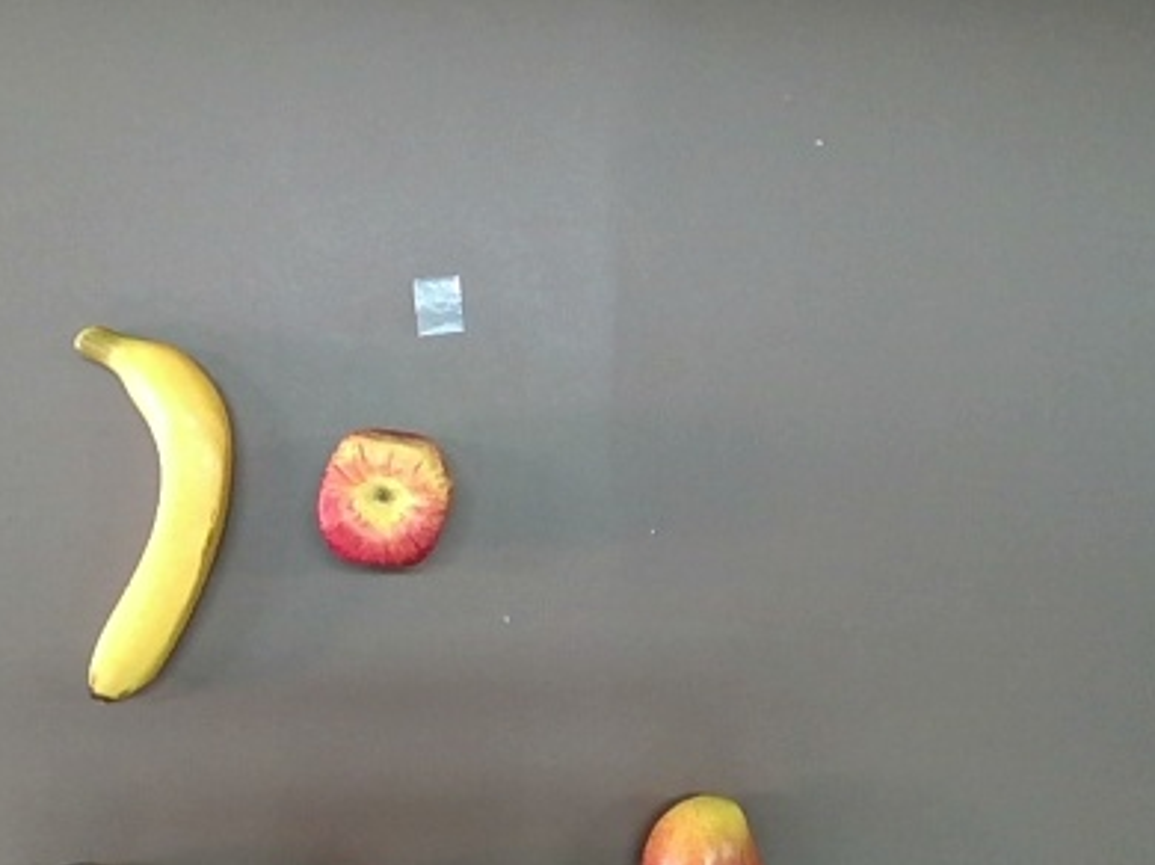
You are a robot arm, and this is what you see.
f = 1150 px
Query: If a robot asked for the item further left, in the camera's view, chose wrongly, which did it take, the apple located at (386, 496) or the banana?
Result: the apple
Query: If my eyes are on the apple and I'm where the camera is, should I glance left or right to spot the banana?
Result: left
